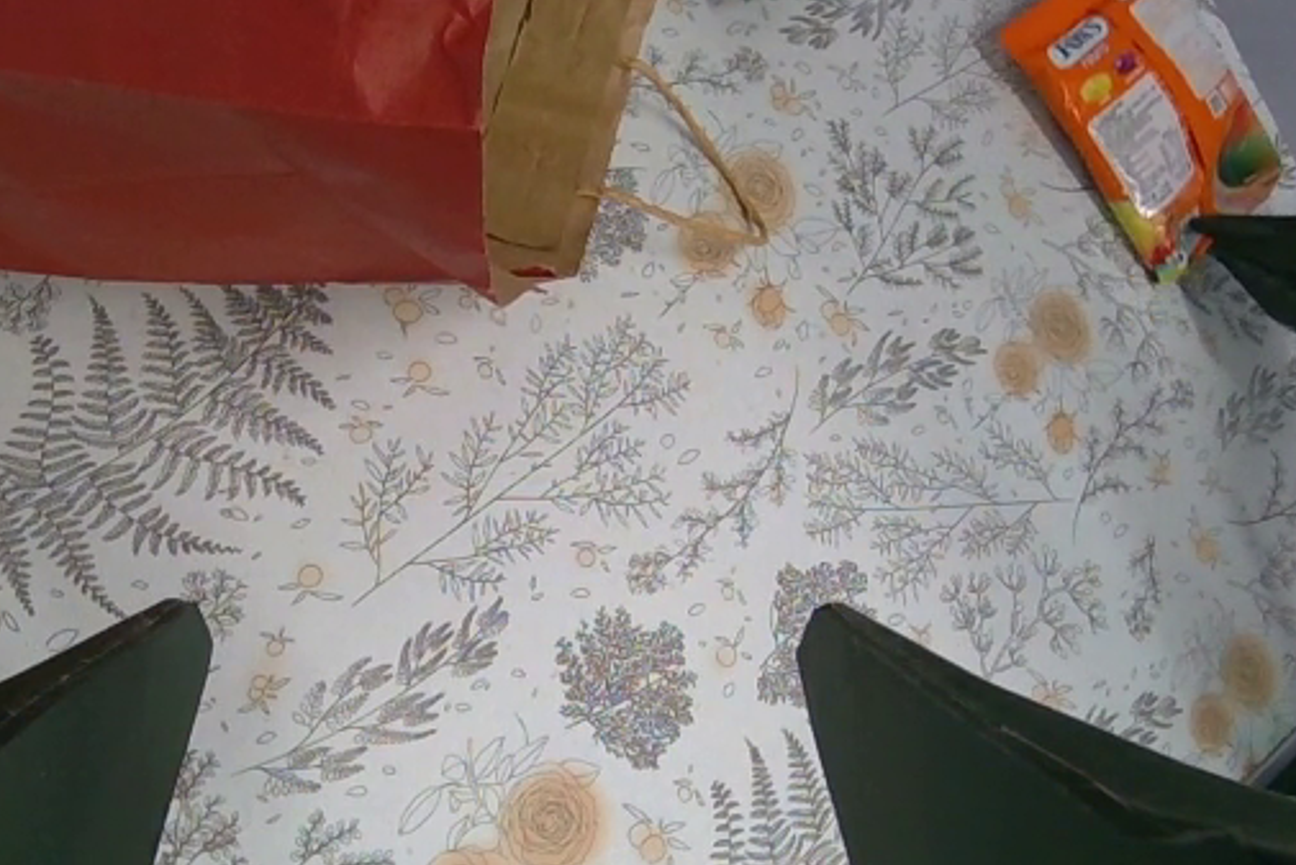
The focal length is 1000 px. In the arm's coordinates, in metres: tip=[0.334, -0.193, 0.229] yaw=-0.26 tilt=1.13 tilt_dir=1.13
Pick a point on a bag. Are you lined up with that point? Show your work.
Bag: at (196, 75)
Going straight down, the gripper lands at: (287, 674)
Gap right in the image ≈ -0.048 m
Gap up in the image ≈ 0.093 m
Image right, in the arm's axes = (cos(yaw), sin(yaw)) = (cos(-0.26), sin(-0.26)) = (0.966, -0.257)
Image up, in the arm's axes = (-sin(yaw), cos(yaw)) = (0.257, 0.966)
Move = gap right × image right + gap up × image up = -0.048 × (0.966, -0.257) + 0.093 × (0.257, 0.966) = (-0.022, 0.102) m
Goal = tip + move = (0.334, -0.193) + (-0.022, 0.102) = (0.312, -0.091) m
Distance to move = √((-0.022)² + 0.102²) = 0.104 m
Lined up (within 0.02 m)? 0.104 ≥ 0.02, so no
